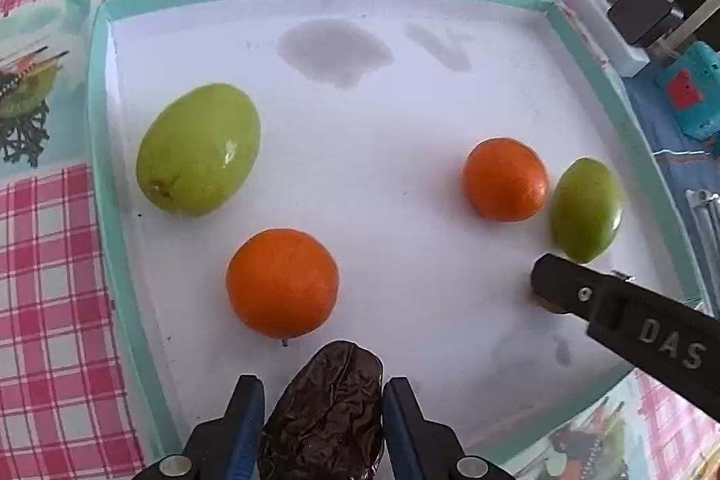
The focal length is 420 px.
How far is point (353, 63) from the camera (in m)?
0.19
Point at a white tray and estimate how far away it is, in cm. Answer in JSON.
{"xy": [358, 167], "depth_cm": 17.5}
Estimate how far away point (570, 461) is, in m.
0.16
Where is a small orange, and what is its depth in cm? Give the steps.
Pixel: (282, 275)
Opposite edges: (229, 265), (335, 301)
Size in the image = √((335 − 229)² + (301 − 265)²) = 112 px
Actual size ≈ 3.5 cm
Depth = focal length × actual size ÷ size in the image = 420 × 3.5 ÷ 112 = 13.1 cm
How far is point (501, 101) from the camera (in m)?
0.21
